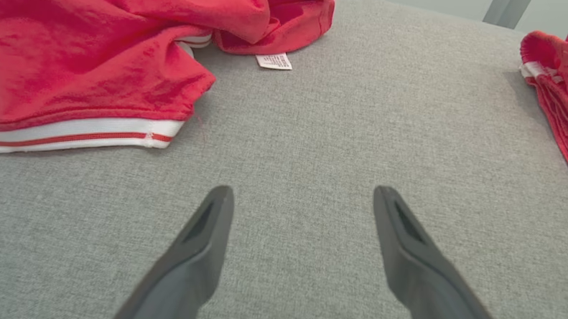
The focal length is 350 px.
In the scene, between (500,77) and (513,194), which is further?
(500,77)

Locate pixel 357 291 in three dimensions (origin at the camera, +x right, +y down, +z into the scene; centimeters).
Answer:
(3.7, 6.7, 17.3)

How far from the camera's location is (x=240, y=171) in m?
0.209

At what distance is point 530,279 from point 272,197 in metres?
0.150

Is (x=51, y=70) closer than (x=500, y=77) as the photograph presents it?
Yes

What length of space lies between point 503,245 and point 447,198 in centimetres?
4.0

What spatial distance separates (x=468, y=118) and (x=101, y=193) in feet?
0.839

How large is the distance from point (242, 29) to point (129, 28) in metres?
0.076

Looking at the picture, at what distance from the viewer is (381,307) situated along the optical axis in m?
0.170

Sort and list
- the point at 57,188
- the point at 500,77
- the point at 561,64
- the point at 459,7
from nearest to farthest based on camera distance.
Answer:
the point at 57,188
the point at 561,64
the point at 500,77
the point at 459,7

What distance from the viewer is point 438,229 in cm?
19.8

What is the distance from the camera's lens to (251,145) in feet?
0.732

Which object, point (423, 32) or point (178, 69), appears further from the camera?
point (423, 32)

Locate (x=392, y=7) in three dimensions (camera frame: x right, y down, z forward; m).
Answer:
(0.129, -0.181, 0.424)

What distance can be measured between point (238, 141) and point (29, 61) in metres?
0.122

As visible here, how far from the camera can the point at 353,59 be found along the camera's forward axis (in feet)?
1.007

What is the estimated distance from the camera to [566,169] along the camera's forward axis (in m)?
0.239

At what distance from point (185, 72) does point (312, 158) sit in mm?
91

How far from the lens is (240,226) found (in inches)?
7.36

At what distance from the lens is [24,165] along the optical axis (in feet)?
0.644

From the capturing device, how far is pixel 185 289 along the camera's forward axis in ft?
0.238

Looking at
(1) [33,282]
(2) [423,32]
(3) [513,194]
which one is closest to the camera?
(1) [33,282]

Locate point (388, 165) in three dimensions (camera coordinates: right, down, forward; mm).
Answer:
(67, 4, 224)
